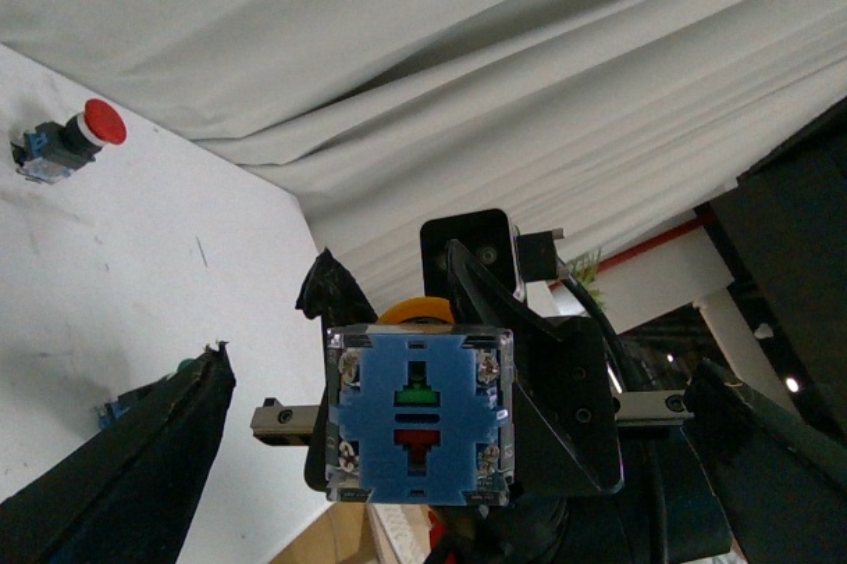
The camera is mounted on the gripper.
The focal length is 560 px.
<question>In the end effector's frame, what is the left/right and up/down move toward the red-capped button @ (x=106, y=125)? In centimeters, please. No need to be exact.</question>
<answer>Left 23 centimetres / down 6 centimetres.</answer>
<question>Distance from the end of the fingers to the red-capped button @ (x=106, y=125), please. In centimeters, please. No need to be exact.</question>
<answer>40 centimetres.</answer>
